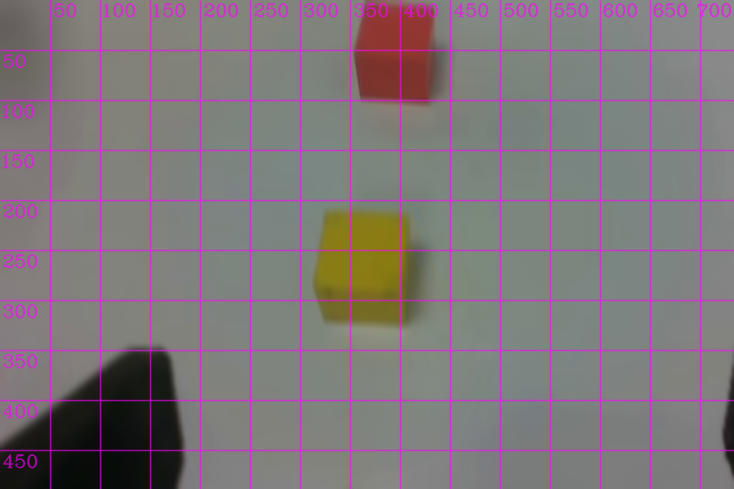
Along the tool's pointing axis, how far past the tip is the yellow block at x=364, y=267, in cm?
21.9
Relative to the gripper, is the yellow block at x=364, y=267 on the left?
yes
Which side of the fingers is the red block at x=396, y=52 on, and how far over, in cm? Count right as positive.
-0.4
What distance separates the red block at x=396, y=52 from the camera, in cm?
43.7
